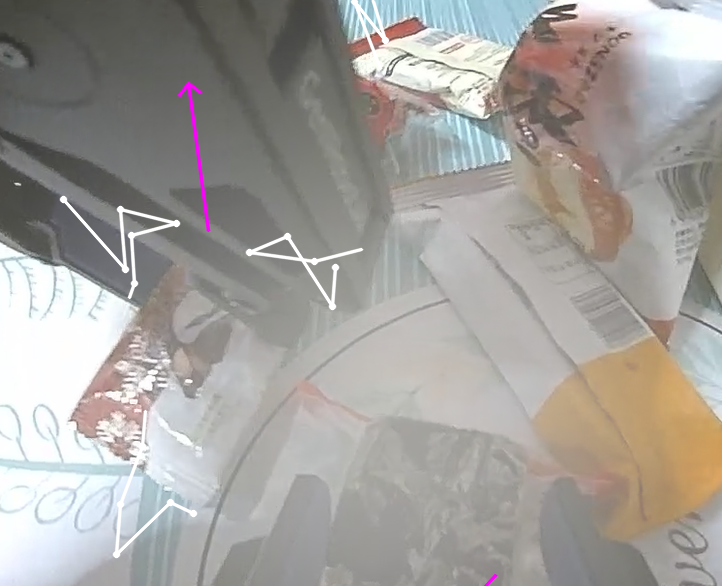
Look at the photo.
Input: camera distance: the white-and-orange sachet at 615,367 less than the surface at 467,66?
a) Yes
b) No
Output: a
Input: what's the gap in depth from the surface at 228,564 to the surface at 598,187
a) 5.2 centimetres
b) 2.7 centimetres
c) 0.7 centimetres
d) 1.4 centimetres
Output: a
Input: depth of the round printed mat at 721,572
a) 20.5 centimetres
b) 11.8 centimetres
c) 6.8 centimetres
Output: b
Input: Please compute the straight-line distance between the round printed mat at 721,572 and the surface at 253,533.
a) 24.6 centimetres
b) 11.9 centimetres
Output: b
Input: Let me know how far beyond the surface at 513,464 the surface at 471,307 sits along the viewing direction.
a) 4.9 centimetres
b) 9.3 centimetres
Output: a
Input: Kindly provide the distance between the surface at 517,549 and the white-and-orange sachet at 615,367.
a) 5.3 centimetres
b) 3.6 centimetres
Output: a
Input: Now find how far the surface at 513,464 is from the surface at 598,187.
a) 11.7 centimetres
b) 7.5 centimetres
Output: b
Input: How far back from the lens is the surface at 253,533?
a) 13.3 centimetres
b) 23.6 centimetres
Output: a
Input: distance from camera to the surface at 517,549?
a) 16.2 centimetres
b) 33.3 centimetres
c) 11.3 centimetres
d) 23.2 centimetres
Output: c
